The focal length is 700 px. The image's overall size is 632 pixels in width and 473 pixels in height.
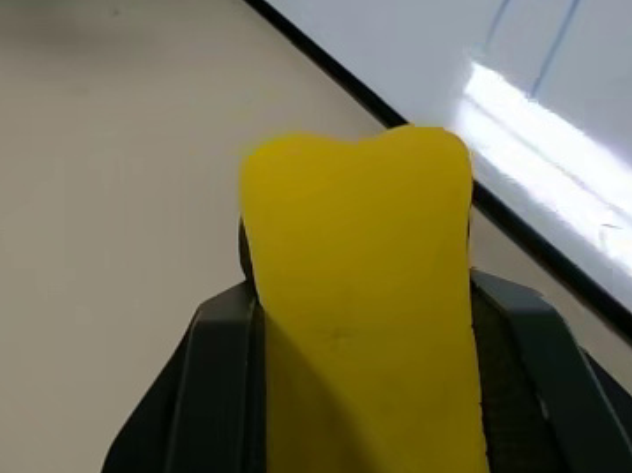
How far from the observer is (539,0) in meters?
0.200

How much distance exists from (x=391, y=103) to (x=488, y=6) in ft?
0.133

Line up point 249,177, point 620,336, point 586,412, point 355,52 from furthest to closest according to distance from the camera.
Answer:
point 355,52, point 620,336, point 249,177, point 586,412

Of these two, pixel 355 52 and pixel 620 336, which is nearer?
pixel 620 336

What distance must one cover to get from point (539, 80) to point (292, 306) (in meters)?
0.137

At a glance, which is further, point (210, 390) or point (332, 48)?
point (332, 48)

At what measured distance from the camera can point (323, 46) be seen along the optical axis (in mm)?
239

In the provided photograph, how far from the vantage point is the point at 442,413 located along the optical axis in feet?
0.264

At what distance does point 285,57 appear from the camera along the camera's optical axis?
9.15 inches

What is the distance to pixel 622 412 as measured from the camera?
6.7 centimetres

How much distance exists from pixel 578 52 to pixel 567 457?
15.3 centimetres

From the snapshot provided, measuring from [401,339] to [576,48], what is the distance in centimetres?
13.8

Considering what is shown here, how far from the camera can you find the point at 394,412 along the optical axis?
0.262 feet

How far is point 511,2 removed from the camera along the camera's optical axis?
0.676 feet

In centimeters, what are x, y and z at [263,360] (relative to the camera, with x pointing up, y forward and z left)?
(-1.4, 8.1, 0.6)

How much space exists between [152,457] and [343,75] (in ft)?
0.604

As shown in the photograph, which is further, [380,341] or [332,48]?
[332,48]

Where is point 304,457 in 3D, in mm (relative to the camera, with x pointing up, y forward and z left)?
(-25, 79, 1)

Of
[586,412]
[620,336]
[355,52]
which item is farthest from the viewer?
[355,52]

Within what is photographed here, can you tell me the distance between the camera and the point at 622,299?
168mm

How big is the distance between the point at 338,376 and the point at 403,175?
0.095 feet

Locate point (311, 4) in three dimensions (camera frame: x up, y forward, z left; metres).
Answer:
(0.083, 0.249, 0.002)

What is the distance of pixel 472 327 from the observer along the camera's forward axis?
0.288ft
